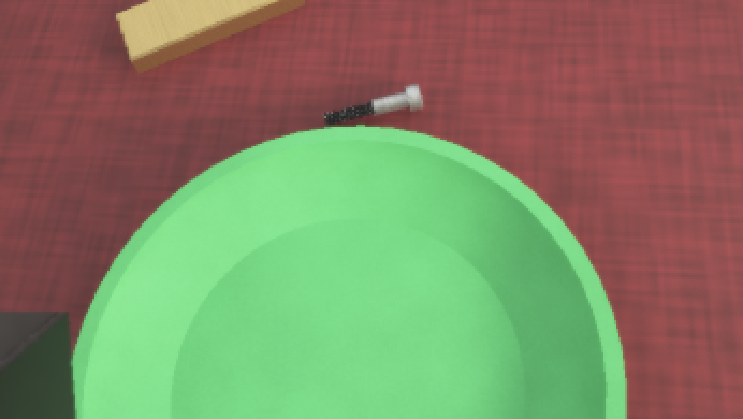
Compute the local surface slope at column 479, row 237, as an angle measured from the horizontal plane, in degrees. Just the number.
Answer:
31
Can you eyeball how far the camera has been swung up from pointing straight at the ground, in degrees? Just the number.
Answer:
26
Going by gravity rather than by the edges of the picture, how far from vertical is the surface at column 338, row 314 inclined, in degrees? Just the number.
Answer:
90
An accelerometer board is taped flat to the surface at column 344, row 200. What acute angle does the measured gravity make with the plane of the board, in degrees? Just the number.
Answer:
60
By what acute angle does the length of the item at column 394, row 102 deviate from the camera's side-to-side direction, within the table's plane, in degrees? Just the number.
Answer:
12
